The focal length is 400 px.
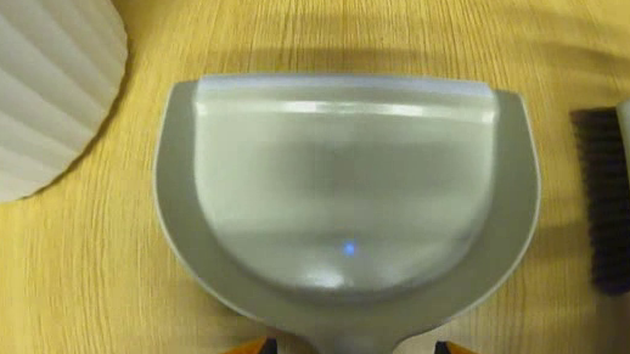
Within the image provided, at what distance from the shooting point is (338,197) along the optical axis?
195 mm

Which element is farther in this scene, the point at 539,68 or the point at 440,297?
the point at 539,68

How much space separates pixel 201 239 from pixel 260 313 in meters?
0.051

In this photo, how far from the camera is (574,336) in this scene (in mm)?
173

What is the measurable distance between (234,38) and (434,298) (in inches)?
8.18

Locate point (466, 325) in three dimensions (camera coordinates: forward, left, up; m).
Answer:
(0.179, -0.078, -0.088)

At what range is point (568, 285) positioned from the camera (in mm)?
183

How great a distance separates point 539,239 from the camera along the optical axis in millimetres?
193

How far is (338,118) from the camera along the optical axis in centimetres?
20.4

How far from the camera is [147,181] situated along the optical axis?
0.204 metres

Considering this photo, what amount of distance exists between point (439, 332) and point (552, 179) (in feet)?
0.406

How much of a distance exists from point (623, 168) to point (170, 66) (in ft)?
0.975

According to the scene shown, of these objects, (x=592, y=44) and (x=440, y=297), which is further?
(x=592, y=44)

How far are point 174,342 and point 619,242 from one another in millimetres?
264

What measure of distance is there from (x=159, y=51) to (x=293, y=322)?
203 mm

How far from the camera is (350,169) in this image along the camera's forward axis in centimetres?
19.8

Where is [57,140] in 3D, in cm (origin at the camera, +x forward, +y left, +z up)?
(17.5, 13.8, 2.4)

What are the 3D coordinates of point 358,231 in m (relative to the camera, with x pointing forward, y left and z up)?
(0.190, -0.021, -0.031)

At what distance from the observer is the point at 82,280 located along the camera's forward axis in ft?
0.607

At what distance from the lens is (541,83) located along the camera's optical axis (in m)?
0.224
